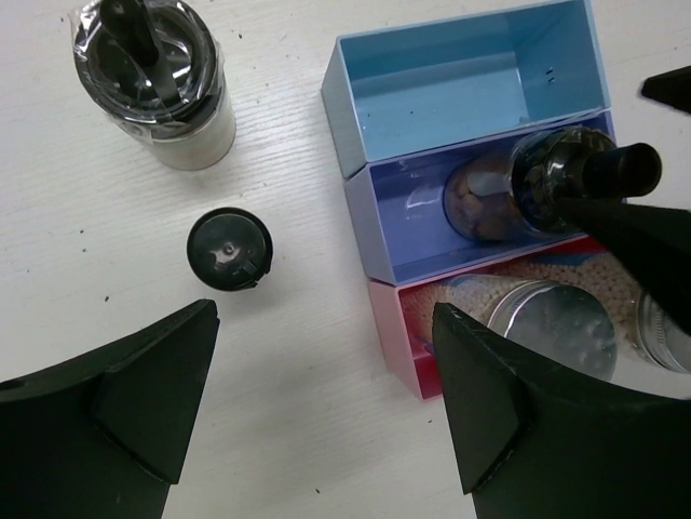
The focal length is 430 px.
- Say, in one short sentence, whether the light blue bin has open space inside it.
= Yes, the light blue bin has open space inside it.
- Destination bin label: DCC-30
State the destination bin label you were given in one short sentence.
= The destination bin label is DCC-30.
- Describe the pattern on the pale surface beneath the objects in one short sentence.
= The pale surface has a faint wood-grain pattern.
- For the spot at (x=680, y=202) and the spot at (x=537, y=364), how much farther from the camera is the first in inches? Round it.
= 11
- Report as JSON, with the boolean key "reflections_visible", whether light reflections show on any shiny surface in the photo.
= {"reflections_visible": true}
